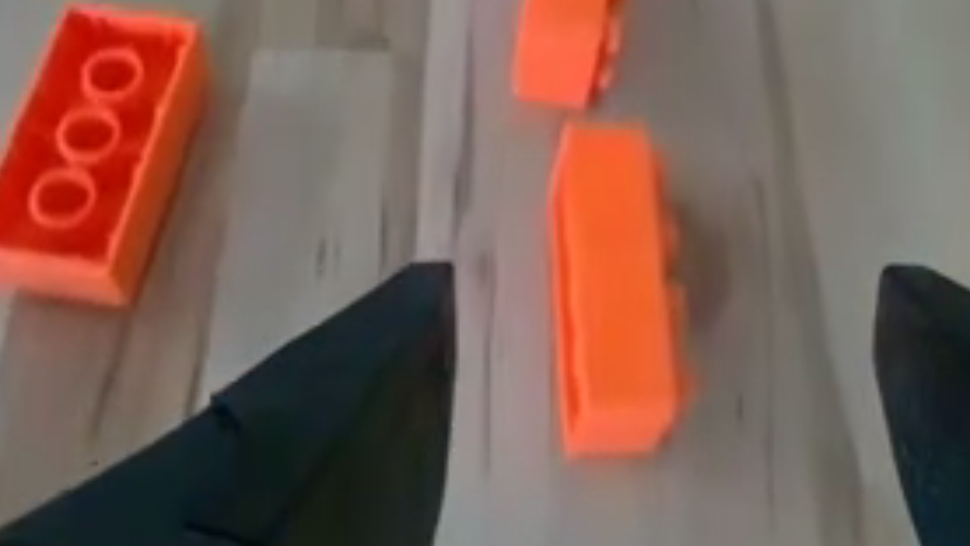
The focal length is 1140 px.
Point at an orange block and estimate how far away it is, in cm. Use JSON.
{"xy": [611, 299], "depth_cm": 23.3}
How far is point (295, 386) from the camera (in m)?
0.077
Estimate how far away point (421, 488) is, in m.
0.086
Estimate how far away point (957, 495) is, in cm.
9.0
